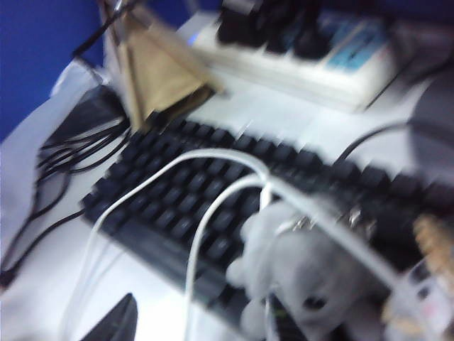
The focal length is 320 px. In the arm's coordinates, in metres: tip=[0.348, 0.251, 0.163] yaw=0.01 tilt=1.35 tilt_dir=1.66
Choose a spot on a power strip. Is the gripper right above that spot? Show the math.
Power strip: at (329, 81)
Spot straight below the gripper: below the image
Error right in the image ≈ 0.071 m
Error up in the image ≈ 0.235 m
Image right, in the arm's axes = (cos(yaw), sin(yaw)) = (cos(0.01), sin(0.01)) = (1.000, 0.010)
Image up, in the arm's axes = (-sin(yaw), cos(yaw)) = (-0.010, 1.000)
Move = error right × image right + error up × image up = 0.071 × (1.000, 0.010) + 0.235 × (-0.010, 1.000) = (0.069, 0.236) m
New position = tip + move = (0.348, 0.251) + (0.069, 0.236) = (0.417, 0.487) m
Length of the move = √(0.069² + 0.236²) = 0.246 m
Lined up (within 0.02 m)? 0.246 ≥ 0.02, so no
